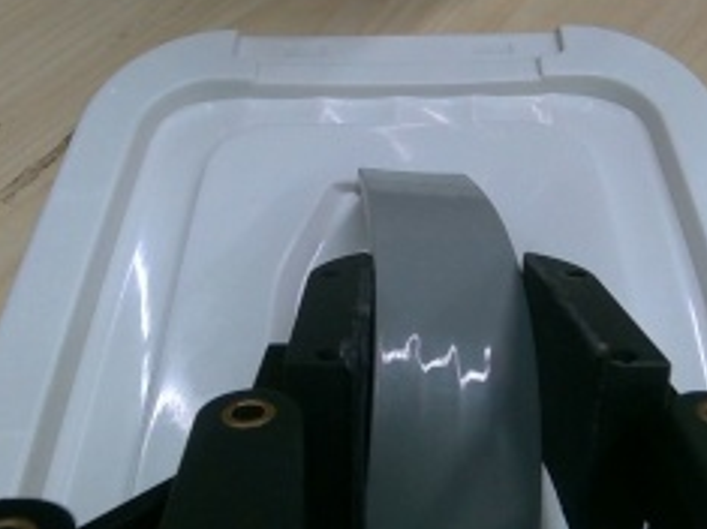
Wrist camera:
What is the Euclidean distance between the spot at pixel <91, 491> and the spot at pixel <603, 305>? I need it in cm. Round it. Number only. 11
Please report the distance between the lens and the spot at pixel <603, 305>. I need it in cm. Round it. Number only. 8
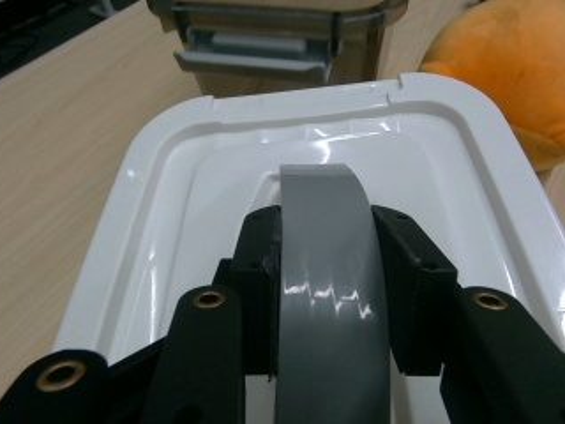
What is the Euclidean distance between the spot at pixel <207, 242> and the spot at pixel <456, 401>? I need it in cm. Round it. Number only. 14
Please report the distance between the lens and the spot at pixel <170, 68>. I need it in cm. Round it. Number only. 42
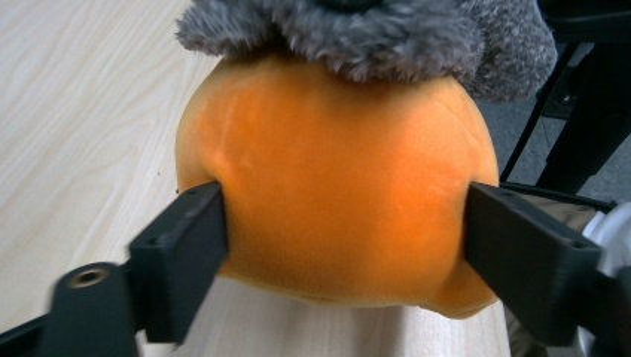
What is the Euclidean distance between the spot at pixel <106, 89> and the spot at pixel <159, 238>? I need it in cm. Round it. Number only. 24
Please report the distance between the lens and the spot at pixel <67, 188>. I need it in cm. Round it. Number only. 20
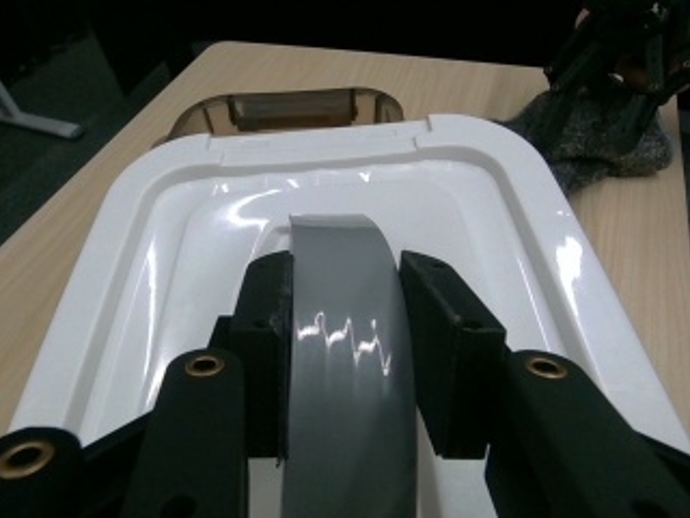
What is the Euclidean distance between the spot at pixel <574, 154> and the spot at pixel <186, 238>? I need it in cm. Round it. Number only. 38
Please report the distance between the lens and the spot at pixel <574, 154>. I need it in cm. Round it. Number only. 43
